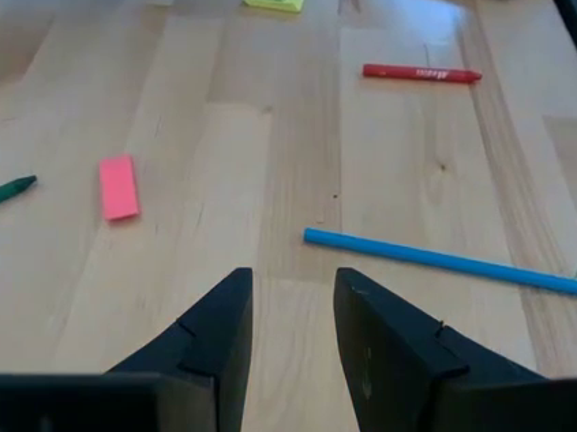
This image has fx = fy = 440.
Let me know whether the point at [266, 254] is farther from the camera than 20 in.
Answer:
no
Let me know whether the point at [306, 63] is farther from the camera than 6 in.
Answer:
yes
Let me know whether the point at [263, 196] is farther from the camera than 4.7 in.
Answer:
yes
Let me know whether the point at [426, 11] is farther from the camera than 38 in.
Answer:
no
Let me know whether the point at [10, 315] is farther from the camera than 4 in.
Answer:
yes
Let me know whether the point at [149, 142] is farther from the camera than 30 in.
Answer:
no
